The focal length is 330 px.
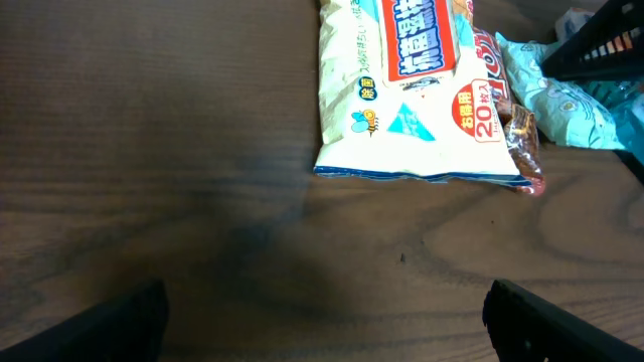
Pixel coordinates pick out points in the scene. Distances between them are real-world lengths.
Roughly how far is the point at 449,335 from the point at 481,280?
0.042 m

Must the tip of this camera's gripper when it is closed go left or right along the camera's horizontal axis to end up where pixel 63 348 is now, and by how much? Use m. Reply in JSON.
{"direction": "left", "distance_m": 0.047}

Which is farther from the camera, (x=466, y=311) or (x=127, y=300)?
(x=466, y=311)

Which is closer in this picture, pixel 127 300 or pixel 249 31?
pixel 127 300

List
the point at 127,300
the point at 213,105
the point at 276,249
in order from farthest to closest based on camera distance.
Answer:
the point at 213,105
the point at 276,249
the point at 127,300

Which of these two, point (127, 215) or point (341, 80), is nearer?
point (127, 215)

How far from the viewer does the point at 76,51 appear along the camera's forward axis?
187 mm

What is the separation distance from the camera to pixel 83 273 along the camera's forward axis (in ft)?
0.477

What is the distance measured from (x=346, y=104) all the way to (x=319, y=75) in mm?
42

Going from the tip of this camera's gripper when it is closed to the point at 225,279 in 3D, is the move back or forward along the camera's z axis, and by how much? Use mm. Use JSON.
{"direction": "forward", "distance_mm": 66}

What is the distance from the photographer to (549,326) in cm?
6.8

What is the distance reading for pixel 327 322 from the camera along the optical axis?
16.6cm

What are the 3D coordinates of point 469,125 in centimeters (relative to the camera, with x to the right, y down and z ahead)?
(8.5, -3.3, 19.1)

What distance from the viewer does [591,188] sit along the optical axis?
26.5 centimetres

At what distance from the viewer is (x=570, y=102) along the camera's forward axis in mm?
256

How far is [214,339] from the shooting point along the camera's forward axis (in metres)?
0.149

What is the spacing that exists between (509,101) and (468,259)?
12.4 cm

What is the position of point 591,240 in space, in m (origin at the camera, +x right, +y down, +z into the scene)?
(0.199, 0.044, 0.241)

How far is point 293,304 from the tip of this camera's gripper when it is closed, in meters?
0.077

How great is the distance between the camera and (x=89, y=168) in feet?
0.536

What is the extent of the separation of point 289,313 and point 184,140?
0.110m

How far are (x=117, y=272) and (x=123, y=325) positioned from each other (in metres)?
0.088

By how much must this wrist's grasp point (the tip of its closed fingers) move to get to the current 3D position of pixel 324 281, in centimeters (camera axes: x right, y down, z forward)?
(0.1, 1.9, 7.9)

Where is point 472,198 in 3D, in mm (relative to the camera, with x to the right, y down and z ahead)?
(103, 12, 226)

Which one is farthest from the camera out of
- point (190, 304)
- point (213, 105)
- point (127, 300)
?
point (213, 105)

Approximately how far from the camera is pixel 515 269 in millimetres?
212

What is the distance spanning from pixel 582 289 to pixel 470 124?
14.3cm
